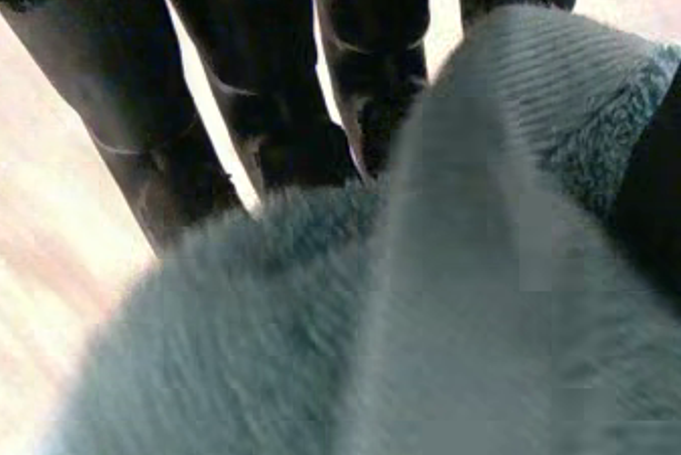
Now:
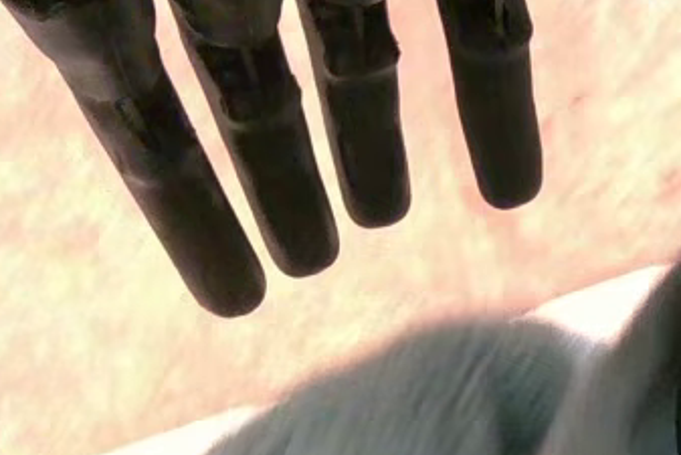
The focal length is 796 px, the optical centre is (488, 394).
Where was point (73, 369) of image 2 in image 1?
out of view
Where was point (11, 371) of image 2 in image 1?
out of view
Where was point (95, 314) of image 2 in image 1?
out of view
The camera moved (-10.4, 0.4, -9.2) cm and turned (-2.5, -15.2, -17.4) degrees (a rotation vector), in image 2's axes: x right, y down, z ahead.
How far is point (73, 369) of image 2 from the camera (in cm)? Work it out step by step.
Same point in image 1: out of view, so can't triangulate
Depth by eye: about 61.8 cm
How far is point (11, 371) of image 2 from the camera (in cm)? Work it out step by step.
Same point in image 1: out of view, so can't triangulate
Depth by eye: about 60.3 cm
